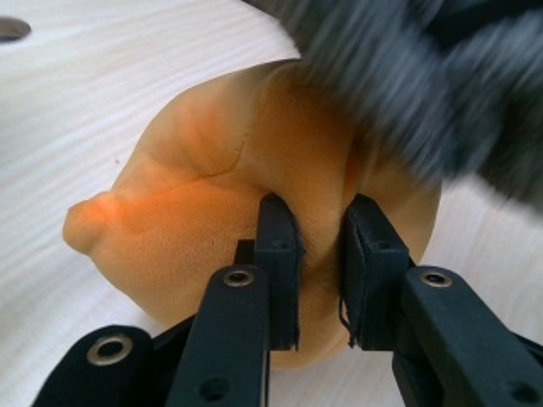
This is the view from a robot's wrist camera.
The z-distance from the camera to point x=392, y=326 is 0.080 m.
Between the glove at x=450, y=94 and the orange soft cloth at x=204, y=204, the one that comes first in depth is the glove.
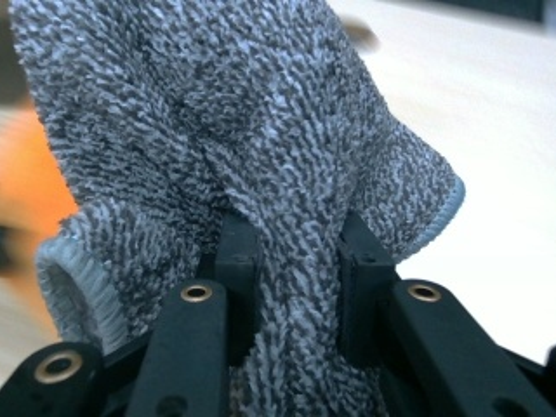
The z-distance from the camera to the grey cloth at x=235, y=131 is 0.086 m.
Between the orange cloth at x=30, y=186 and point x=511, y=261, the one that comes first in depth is the orange cloth at x=30, y=186.
